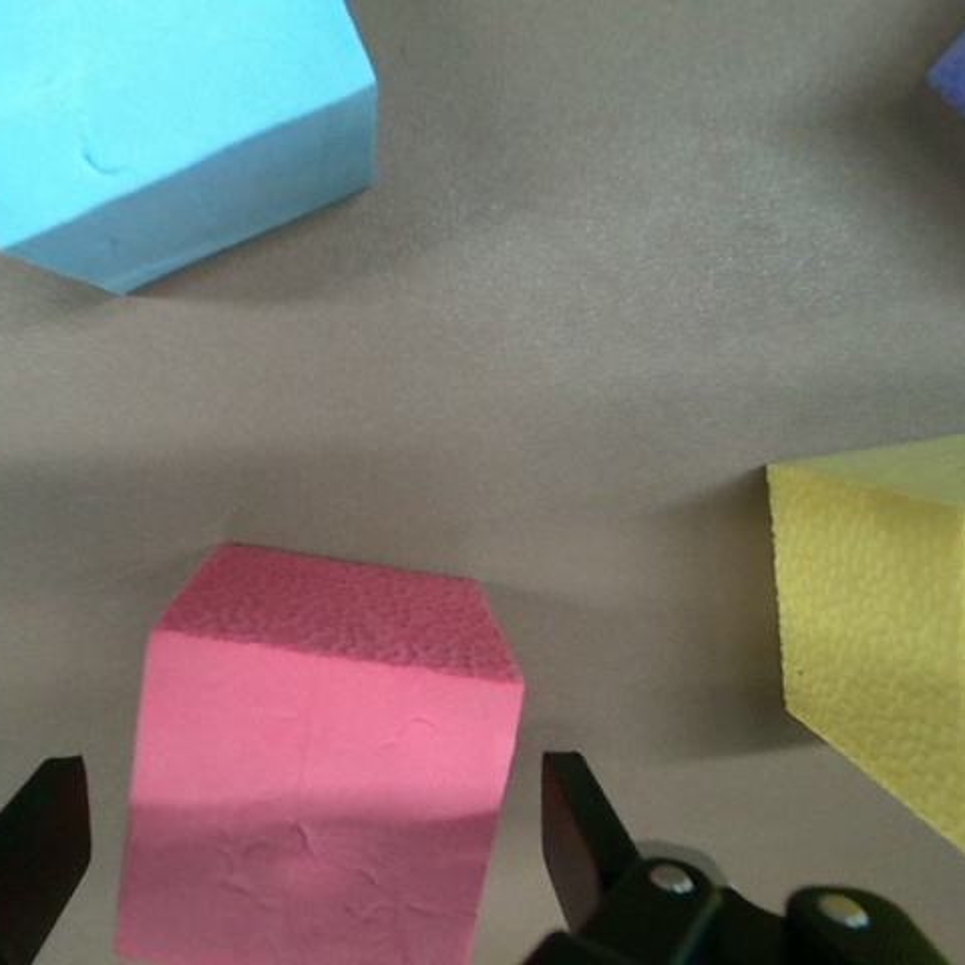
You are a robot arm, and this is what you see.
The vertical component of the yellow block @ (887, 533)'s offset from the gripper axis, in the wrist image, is 5.5 centimeters up.
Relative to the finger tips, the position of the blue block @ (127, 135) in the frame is higher.
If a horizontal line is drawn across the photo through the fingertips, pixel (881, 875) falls below it.
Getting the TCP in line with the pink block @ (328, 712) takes 0.5 centimeters right and 3.0 centimeters up.
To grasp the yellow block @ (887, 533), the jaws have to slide right.
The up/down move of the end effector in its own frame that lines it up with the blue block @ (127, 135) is 11.5 centimeters up.
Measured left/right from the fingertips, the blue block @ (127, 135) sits 2.3 centimeters left.
